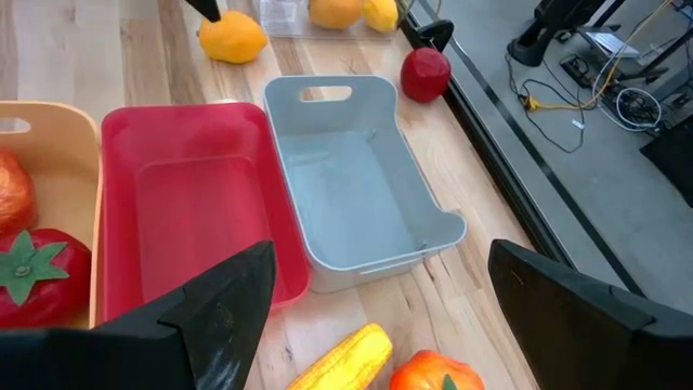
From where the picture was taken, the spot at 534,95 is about 2.179 m away.
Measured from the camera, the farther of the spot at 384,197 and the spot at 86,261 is the spot at 384,197.
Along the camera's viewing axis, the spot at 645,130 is 2.212 m out.
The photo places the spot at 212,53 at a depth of 0.408 m.
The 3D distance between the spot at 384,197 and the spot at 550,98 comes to 2.300 m.
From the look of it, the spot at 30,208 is 0.253 m from the camera.
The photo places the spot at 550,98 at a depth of 2.219 m.
